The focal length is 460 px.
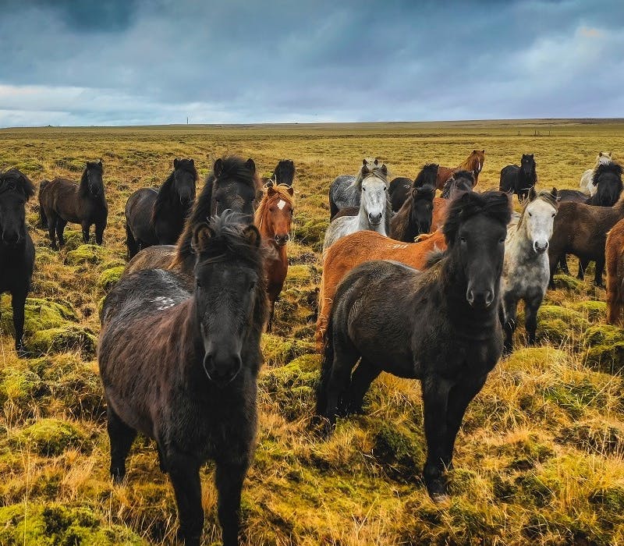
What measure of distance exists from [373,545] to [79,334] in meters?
4.82

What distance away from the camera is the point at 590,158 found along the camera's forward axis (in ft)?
126

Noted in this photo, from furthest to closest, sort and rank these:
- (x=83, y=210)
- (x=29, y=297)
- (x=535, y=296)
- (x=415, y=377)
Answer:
(x=83, y=210) > (x=29, y=297) > (x=535, y=296) > (x=415, y=377)

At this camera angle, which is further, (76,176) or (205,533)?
(76,176)

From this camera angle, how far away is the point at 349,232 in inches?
348

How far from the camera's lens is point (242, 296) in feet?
8.14

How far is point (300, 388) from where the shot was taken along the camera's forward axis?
521cm

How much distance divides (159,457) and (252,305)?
6.82 ft

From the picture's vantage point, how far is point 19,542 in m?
2.49

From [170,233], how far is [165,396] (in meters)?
7.08

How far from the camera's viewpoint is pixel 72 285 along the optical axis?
370 inches

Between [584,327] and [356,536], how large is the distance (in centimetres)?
597

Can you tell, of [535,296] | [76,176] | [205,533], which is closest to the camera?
[205,533]

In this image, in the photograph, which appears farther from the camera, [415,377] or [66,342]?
[66,342]

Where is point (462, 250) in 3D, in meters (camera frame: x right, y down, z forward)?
(1.14, -0.17, 3.48)

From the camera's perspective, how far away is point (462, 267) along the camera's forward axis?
11.4 ft

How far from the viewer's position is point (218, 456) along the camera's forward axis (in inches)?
106

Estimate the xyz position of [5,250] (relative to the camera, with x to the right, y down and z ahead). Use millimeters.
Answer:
(-4226, -306, 6332)

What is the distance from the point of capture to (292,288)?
9.22 meters

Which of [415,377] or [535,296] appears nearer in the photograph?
[415,377]

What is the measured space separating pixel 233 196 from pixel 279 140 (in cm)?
6608

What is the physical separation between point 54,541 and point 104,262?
9.36 metres

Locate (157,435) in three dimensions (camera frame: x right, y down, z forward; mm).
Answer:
(-950, 998, 2822)
